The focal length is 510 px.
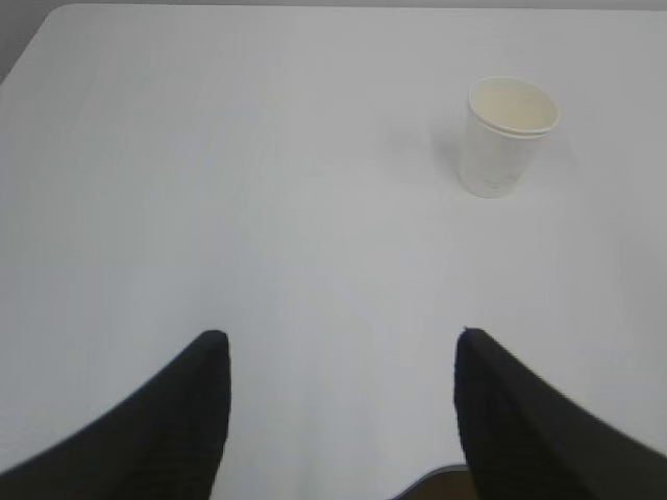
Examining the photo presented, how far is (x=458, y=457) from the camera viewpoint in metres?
0.334

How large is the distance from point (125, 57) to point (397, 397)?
49.8cm

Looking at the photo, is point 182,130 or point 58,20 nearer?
point 182,130

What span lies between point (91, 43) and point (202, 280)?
0.386 m

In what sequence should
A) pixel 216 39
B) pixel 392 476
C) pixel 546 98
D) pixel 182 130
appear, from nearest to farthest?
1. pixel 392 476
2. pixel 546 98
3. pixel 182 130
4. pixel 216 39

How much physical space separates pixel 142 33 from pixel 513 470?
0.677 meters

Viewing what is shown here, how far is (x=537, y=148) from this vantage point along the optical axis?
0.430m

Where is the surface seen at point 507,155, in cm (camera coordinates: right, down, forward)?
(14.5, -6.4, 43.0)

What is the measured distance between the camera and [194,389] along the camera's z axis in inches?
3.76

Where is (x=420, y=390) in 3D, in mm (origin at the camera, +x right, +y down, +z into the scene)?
(61, 111, 363)

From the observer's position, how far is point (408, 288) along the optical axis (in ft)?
1.366

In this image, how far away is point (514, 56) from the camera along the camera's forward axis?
24.28 inches

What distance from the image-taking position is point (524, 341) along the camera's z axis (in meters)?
0.388

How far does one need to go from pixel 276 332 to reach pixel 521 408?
31.7 centimetres

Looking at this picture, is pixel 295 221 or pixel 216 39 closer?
pixel 295 221

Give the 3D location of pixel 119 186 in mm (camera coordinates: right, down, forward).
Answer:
(-199, -43, 479)

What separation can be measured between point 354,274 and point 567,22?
1.569 ft

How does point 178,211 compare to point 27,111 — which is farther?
point 27,111

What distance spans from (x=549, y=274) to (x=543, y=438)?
0.378 metres

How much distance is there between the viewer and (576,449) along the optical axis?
7.3cm

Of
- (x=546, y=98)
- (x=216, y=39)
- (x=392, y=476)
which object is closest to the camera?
(x=392, y=476)

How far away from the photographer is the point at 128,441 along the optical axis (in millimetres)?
77

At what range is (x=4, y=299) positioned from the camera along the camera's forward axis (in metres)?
0.403
